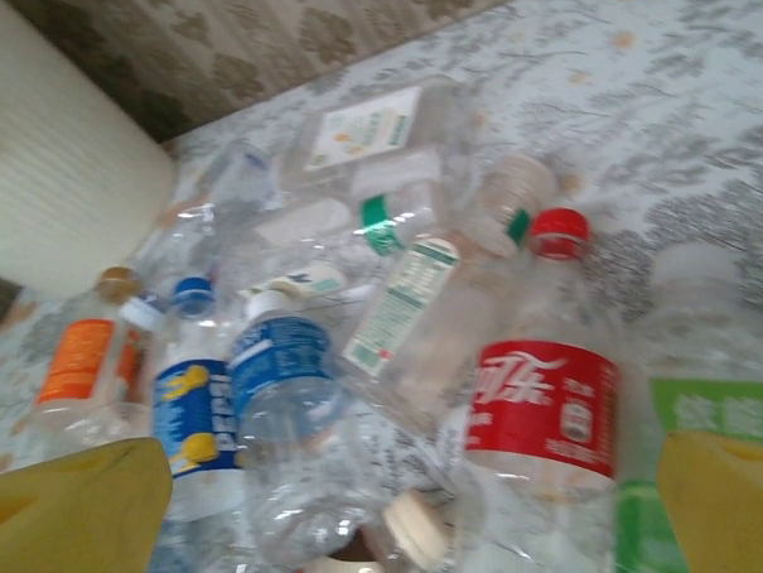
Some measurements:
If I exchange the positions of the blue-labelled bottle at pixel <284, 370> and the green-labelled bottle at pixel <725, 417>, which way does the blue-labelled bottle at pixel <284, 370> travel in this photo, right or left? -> Right
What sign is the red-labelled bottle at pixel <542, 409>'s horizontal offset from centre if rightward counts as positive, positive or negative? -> Positive
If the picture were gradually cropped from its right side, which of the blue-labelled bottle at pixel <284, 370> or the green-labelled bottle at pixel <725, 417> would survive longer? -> The blue-labelled bottle
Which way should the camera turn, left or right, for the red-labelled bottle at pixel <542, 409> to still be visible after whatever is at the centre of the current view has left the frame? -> Right
